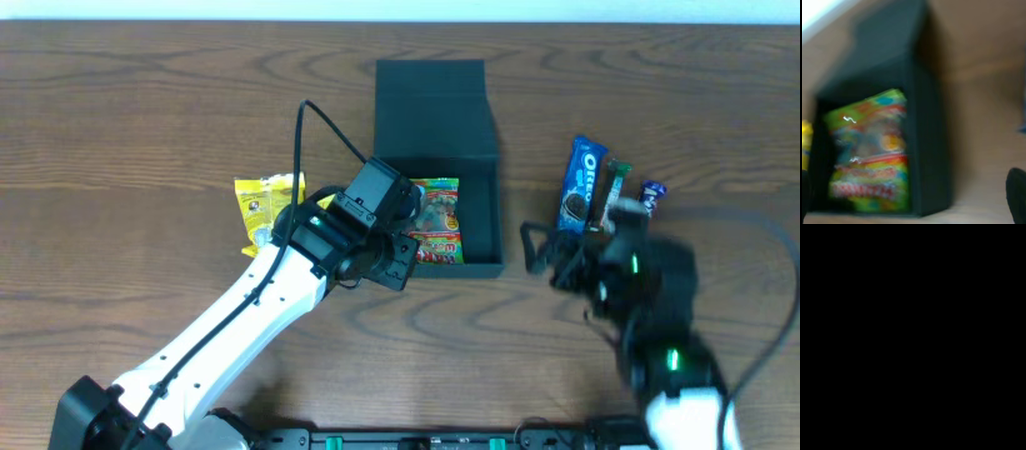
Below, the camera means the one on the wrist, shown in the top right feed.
Sideways adjustment for the gummy-worm packet at (x=870, y=149)? In cm, please. Use a full sentence. The horizontal offset in the image from the tool tip to the gummy-worm packet at (x=870, y=149) is 5.2 centimeters left.
Sideways adjustment for the box at (x=919, y=74)? In cm, please. Use a full sentence. The horizontal offset in the image from the tool tip to the box at (x=919, y=74) is 1.7 centimeters right.
In the end effector frame, what up/down move lines me up with the box at (x=919, y=74)? In cm, please. Use a full sentence. In the wrist view, the vertical jog that puts the tool tip in line with the box at (x=919, y=74) is 0.7 centimeters up.
